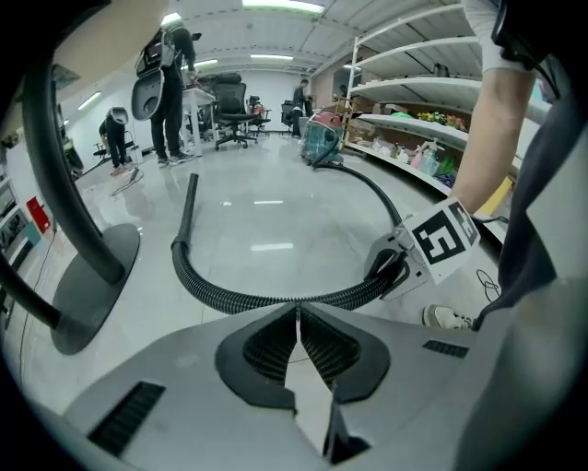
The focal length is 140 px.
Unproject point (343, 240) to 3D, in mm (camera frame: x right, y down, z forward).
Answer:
(160, 15, 437)

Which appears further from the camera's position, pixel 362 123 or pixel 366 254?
pixel 362 123

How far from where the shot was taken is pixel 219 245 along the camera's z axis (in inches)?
15.03

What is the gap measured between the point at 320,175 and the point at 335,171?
7.71 inches

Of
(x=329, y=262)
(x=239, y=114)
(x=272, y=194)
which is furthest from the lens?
(x=239, y=114)

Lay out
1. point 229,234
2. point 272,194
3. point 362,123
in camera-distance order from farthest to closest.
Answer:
1. point 362,123
2. point 272,194
3. point 229,234

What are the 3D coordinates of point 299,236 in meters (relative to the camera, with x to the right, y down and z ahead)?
(0.016, 0.003, 0.436)

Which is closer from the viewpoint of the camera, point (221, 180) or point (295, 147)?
point (221, 180)

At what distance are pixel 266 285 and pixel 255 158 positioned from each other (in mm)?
1273

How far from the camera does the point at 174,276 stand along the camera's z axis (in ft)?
0.946

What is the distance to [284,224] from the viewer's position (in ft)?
1.558

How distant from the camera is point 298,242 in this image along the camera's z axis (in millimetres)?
415

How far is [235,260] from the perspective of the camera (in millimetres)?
350

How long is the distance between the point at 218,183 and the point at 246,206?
33.1 centimetres

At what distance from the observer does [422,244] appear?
0.145 meters

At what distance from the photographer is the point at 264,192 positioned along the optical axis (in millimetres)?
649

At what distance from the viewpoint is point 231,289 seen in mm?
289

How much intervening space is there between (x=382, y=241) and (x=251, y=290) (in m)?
0.286

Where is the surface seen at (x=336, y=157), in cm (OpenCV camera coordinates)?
(36.7, -67.8, 108.2)

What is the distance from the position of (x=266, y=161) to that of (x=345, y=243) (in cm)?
101.8

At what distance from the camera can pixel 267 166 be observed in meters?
0.996

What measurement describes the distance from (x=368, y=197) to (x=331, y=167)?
19.98 inches

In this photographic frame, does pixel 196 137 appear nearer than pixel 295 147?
Yes
